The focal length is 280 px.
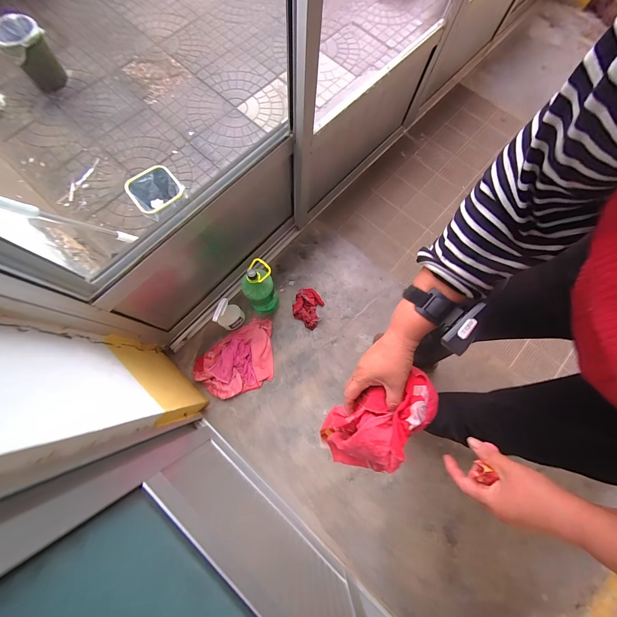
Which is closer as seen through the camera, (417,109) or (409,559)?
(409,559)

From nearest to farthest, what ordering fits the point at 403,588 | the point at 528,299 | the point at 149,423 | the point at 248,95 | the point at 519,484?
the point at 519,484 < the point at 528,299 < the point at 149,423 < the point at 403,588 < the point at 248,95

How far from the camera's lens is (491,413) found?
23.20 inches

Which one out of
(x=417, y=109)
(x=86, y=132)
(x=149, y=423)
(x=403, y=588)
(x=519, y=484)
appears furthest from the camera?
(x=86, y=132)

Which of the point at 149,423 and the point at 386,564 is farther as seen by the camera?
the point at 386,564

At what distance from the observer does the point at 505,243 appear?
0.982 feet

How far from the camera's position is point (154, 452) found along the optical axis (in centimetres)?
63.2

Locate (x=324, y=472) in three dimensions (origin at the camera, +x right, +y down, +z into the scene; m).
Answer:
(0.058, 0.604, 1.018)

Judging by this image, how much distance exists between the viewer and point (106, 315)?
71.4cm

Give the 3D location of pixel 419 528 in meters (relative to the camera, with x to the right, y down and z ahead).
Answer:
(0.390, 0.774, 0.970)

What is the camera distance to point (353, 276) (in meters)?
1.264

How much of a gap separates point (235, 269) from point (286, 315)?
1.002 ft

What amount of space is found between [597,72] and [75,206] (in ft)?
7.911

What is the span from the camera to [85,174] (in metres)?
1.879

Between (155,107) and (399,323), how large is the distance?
2.692m

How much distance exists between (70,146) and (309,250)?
2027 millimetres

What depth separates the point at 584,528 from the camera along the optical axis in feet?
0.856

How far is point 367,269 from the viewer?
127.8cm

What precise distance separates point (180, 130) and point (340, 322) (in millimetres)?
1970

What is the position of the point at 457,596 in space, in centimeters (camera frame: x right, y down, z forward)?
(49.7, 96.3, 92.3)

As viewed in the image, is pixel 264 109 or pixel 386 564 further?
pixel 264 109

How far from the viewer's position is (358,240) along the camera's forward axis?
4.322 feet

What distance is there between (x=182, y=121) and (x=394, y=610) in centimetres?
295.5
